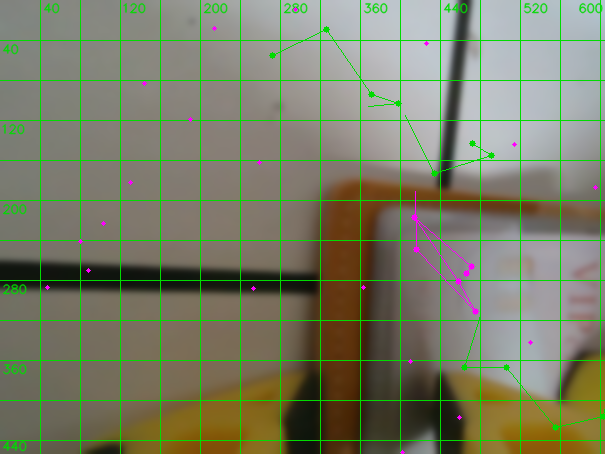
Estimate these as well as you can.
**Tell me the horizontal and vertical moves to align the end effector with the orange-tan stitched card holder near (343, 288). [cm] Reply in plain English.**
Aiming the tool tip at the orange-tan stitched card holder near (343, 288) without moving forward requires 0.6 centimeters to the left and 2.0 centimeters up.

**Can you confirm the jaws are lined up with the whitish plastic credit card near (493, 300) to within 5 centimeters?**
yep

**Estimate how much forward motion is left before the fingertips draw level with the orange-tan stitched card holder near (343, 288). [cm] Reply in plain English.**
Depth-wise, along the approach, the orange-tan stitched card holder near (343, 288) lies in front of the fingers by 0.7 centimeters.

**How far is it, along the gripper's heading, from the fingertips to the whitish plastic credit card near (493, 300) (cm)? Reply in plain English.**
The approach-axis offset between the TCP and the whitish plastic credit card near (493, 300) is 1.2 centimeters.

